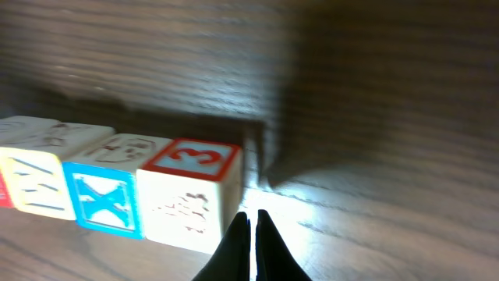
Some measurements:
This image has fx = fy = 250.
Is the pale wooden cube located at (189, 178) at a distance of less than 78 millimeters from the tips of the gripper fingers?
Yes
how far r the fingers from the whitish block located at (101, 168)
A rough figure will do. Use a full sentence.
The whitish block located at (101, 168) lies roughly 57 millimeters from the fingertips.
